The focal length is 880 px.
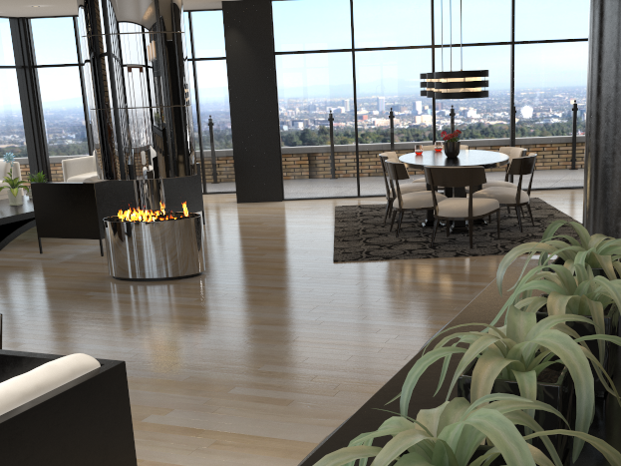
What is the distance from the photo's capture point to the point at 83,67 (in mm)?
13905

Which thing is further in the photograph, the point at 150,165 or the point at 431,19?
the point at 431,19

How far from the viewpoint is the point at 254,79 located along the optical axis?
41.1 ft

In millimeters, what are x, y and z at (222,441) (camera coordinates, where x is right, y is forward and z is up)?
(-420, 4147, -994)

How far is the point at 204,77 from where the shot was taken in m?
13.8

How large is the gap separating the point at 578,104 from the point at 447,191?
3.38m

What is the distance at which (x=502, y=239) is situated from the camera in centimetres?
888

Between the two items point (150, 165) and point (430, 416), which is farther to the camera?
point (150, 165)

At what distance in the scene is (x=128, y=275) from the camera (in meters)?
7.86

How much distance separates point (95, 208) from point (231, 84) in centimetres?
404

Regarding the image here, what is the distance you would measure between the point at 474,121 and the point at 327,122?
2.08 metres

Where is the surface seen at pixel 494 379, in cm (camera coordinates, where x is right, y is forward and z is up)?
(25, 119, -20)

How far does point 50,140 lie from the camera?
1412cm

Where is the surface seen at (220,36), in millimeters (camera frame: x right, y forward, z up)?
(-1339, 13721, 2929)

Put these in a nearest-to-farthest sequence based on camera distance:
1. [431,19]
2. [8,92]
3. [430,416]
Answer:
1. [430,416]
2. [431,19]
3. [8,92]

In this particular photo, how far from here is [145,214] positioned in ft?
25.7

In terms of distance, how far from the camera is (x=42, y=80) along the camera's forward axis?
45.8 ft

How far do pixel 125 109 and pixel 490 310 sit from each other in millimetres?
5891

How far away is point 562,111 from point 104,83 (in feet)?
23.6

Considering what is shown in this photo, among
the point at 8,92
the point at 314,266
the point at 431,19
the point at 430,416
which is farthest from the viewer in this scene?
the point at 8,92

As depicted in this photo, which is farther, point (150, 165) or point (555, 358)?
point (150, 165)

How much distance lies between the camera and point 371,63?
1251 cm

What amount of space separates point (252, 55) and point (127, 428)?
392 inches
